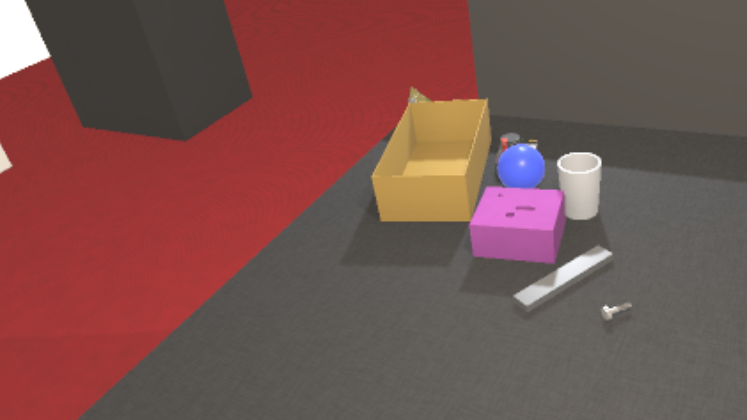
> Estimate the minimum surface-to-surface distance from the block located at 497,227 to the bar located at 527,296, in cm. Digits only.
1.9
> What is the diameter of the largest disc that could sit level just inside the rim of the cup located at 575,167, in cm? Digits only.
4.8
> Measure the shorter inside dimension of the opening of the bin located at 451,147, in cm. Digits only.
12.5
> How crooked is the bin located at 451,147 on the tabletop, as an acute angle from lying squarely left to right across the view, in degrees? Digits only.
75
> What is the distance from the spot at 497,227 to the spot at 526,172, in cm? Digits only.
13.7
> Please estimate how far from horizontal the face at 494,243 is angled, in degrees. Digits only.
90
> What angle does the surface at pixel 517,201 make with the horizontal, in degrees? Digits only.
2
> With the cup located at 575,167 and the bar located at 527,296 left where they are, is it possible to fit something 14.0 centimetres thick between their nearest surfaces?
no
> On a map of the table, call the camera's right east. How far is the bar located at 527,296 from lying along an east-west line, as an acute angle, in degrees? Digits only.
30
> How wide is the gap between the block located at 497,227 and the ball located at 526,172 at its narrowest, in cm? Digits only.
4.4
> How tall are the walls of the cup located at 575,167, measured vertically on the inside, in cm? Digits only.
7.2
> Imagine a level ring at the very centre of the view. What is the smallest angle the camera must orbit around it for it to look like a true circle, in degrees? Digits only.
58
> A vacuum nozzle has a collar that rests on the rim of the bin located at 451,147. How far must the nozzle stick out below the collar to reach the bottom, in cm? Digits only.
7.3
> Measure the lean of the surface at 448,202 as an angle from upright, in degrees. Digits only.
0
